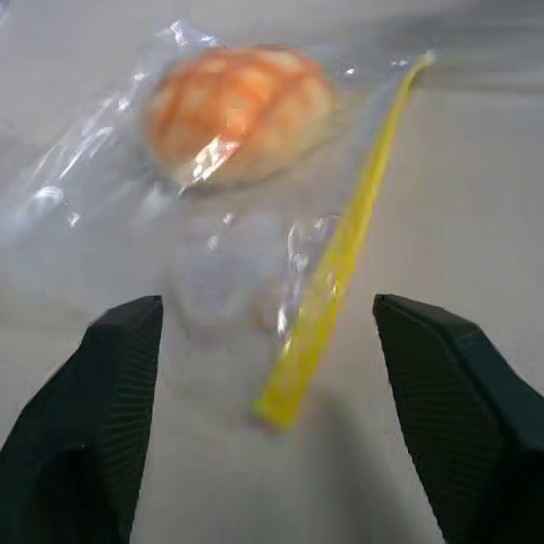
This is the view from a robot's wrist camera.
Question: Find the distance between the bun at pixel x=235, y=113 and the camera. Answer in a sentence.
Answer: The estimated depth of the bun at pixel x=235, y=113 from the camera is 0.194 metres.

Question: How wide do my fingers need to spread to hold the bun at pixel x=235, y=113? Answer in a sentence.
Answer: To grasp the bun at pixel x=235, y=113, the gripper must open about 0.090 metres.

